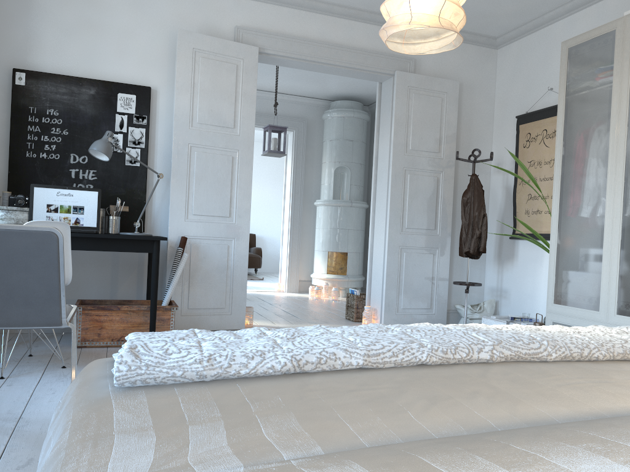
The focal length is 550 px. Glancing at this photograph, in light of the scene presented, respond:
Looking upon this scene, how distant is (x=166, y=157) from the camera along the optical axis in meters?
4.33

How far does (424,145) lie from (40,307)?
384 cm

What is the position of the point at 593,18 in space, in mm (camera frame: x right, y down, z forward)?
(2187, -1792, 4284)

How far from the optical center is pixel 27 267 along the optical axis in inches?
74.6

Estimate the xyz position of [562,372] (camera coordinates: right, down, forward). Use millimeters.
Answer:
(491, 251, 1085)

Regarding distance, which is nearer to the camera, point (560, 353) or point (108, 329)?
point (560, 353)

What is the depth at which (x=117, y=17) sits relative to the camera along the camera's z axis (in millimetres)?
4173

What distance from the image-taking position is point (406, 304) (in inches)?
197

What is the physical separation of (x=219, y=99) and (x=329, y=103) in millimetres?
3818

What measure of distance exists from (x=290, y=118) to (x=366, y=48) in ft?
9.78

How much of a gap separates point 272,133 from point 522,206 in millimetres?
2726

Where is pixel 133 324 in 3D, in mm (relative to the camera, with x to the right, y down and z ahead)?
(-1234, 536, 3704)

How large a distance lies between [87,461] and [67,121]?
3908 millimetres

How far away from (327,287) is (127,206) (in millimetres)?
3771

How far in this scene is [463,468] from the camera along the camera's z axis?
20.0 inches

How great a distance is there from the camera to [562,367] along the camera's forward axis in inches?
44.4

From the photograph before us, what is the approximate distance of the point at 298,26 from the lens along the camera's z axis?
467cm

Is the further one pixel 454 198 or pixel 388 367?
pixel 454 198

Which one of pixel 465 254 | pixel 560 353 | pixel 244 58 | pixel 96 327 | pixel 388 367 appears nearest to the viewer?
pixel 388 367

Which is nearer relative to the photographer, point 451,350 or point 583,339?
point 451,350

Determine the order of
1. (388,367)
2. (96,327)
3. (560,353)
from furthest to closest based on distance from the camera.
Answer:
(96,327)
(560,353)
(388,367)

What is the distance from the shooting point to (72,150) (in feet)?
13.3

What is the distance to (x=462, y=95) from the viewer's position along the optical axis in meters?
5.24
